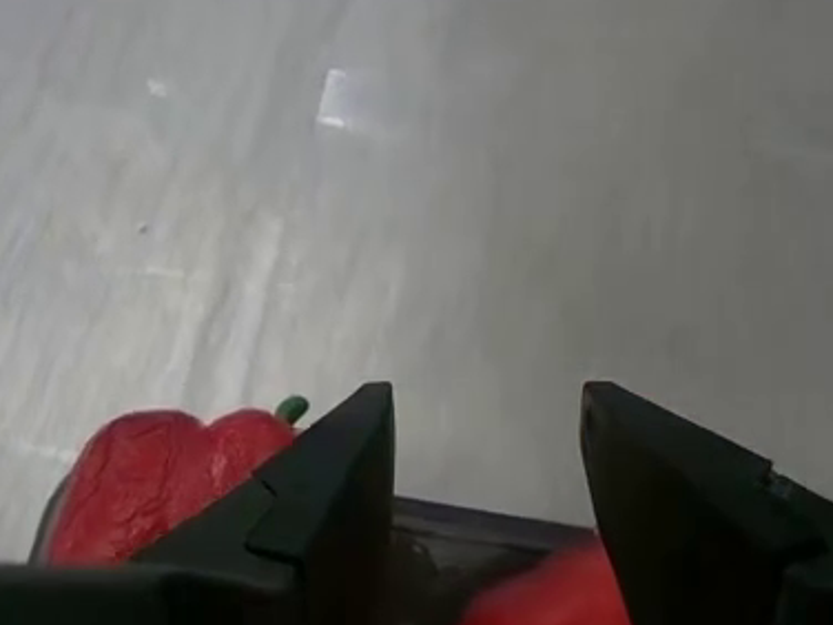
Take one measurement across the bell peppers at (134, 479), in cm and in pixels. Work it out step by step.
Actual span ≈ 5.1 cm
Opposite edges: (43, 538), (244, 409)
Apparent span = √((244 − 43)² + (538 − 409)²) = 239 px
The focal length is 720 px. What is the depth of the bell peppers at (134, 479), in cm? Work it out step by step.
Depth = focal length × actual span / apparent span = 720 × 5.1 / 239 = 15.4 cm
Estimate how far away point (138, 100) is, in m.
0.297
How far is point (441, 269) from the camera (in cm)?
29.0
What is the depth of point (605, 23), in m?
0.337
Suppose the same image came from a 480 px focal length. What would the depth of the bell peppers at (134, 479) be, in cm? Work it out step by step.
Depth = focal length × actual span / apparent span = 480 × 5.1 / 239 = 10.2 cm
